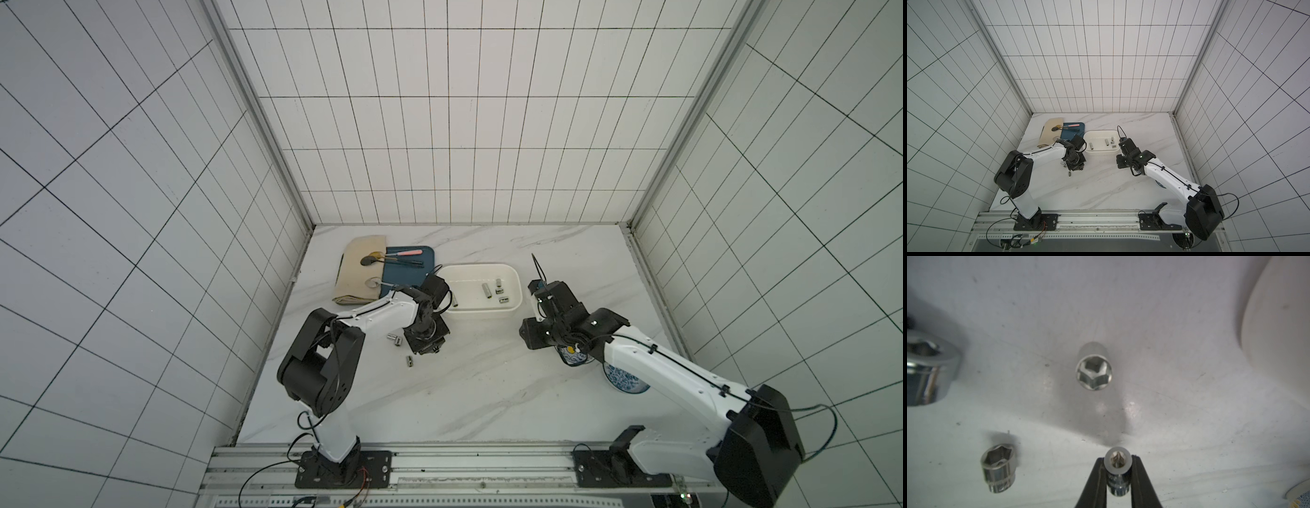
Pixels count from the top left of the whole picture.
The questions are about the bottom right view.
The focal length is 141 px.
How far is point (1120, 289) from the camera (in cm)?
6.1
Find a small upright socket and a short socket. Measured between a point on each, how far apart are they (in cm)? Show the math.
Small upright socket: pixel (1117, 484), depth ≈ 7.9 cm
Short socket: pixel (998, 469), depth ≈ 8.0 cm
Offset in the image plane ≈ 6.8 cm
Depth offset = 8.0 - 7.9 = 0.1 cm
Distance = √(offset in the image plane² + depth offset²) = √(6.8² + 0.1²) = 6.8 cm
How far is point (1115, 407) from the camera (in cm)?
9.2
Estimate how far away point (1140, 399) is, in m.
0.092
